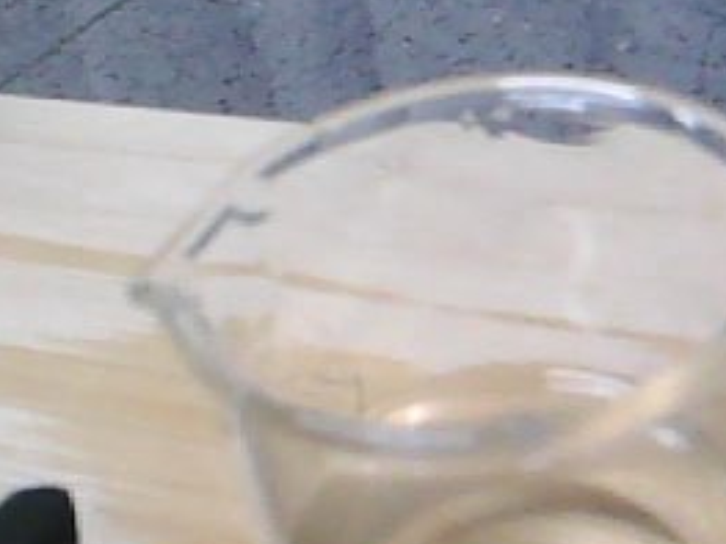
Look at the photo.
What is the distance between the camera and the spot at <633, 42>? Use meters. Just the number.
0.304
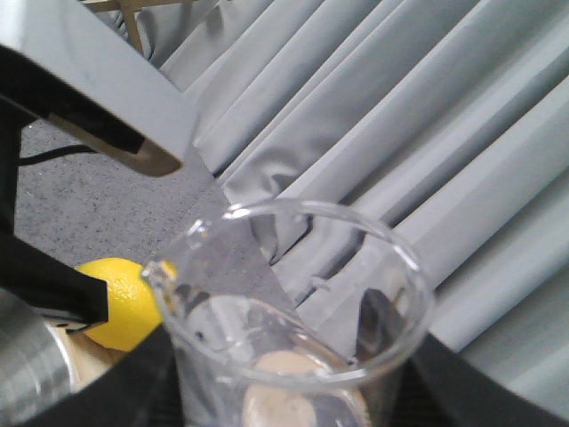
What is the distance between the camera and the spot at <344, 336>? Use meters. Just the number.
0.103
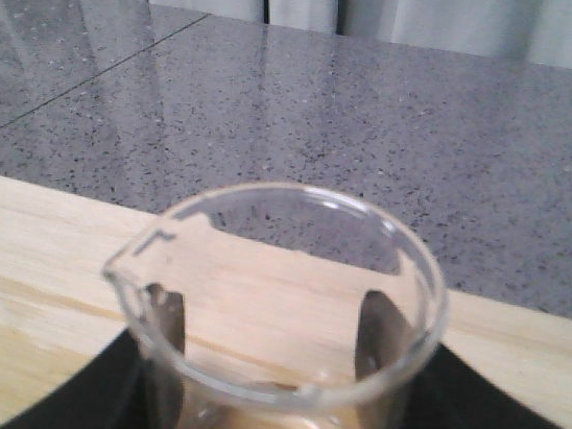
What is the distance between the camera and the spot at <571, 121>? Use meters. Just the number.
0.325
